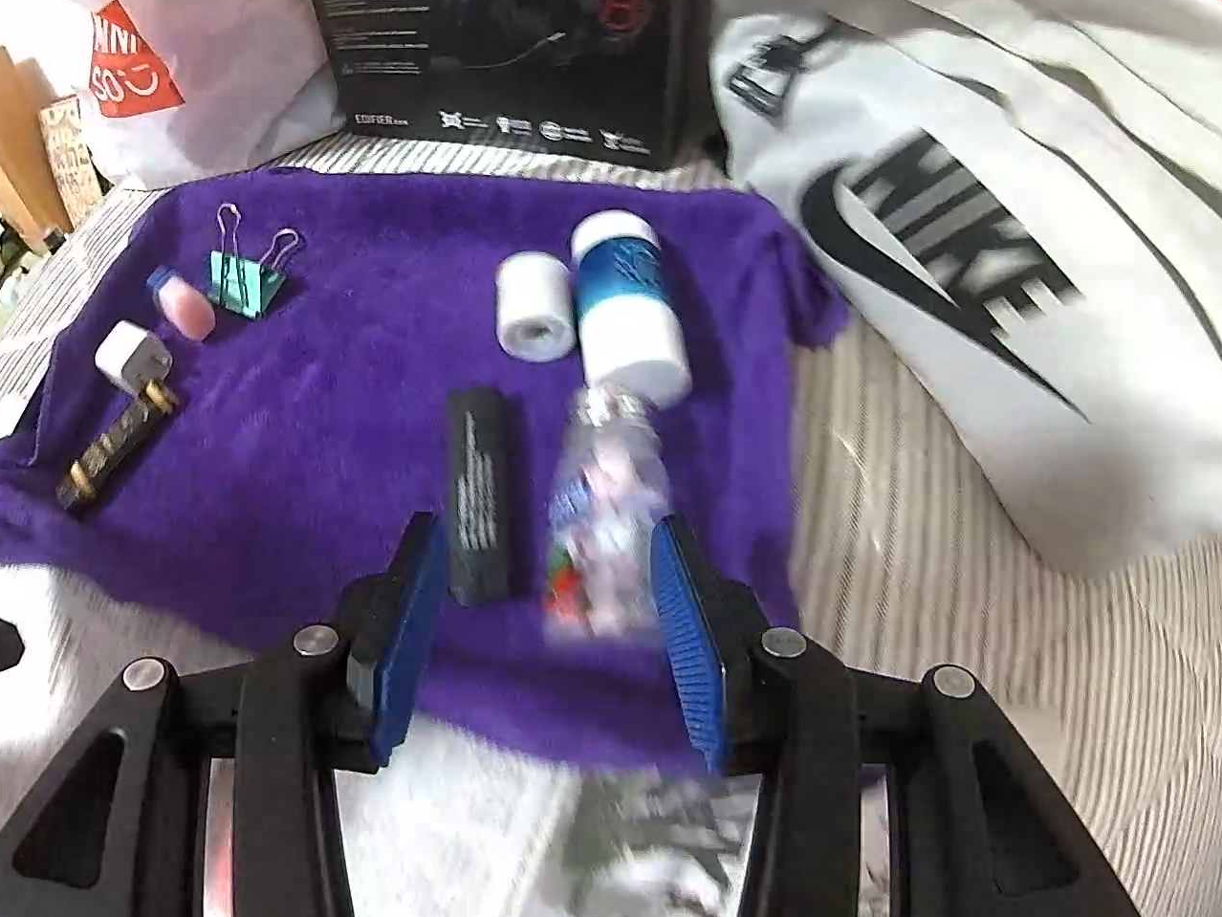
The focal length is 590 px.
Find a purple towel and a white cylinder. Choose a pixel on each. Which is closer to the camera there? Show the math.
Purple towel: pixel (306, 444), depth ~ 22.0 cm
White cylinder: pixel (630, 331), depth ~ 19.7 cm
Compare the depths: 19.7 < 22.0
Answer: white cylinder
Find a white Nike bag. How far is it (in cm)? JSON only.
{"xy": [911, 29], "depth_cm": 17.2}
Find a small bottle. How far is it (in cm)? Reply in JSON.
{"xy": [184, 305], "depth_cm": 23.6}
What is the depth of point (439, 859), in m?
0.14
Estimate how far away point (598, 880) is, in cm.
13.0
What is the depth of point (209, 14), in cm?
23.9
